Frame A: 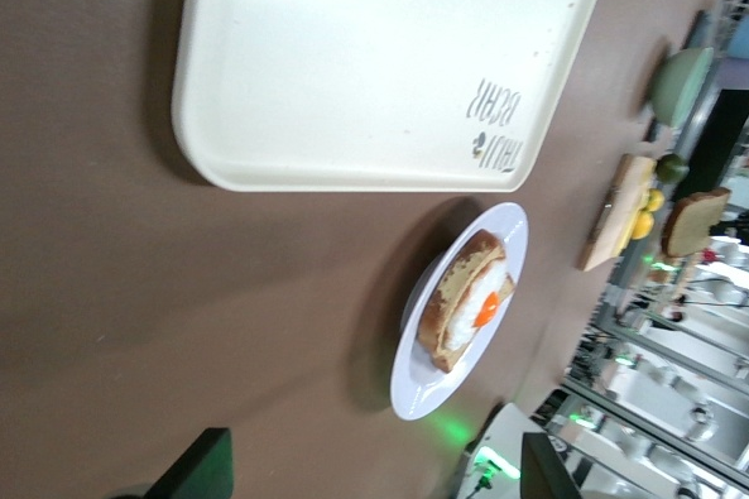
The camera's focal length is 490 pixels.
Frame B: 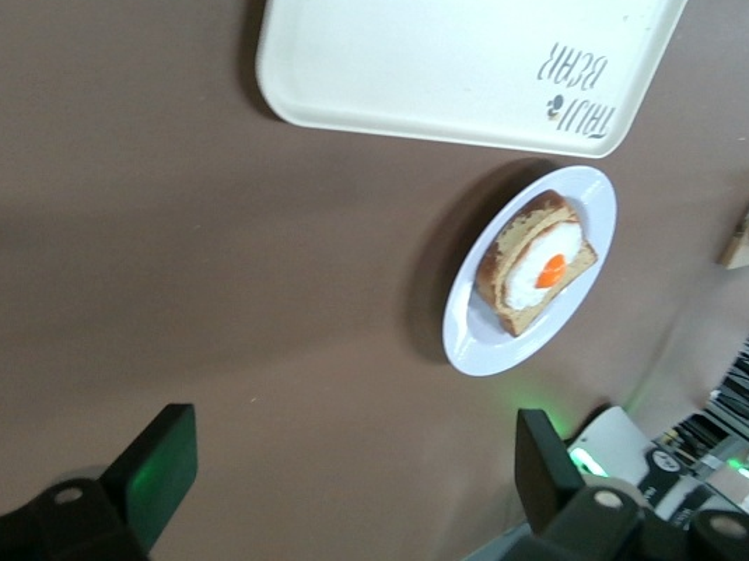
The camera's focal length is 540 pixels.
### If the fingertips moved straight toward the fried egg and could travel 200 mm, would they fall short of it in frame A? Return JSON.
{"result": true}

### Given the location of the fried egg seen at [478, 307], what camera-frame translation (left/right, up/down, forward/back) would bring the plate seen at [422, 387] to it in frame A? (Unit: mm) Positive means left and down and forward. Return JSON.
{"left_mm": -44, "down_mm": -78, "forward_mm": -53}

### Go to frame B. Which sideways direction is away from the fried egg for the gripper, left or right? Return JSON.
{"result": "left"}

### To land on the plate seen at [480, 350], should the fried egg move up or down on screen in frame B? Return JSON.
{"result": "down"}

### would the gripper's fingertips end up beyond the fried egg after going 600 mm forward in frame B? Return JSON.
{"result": true}

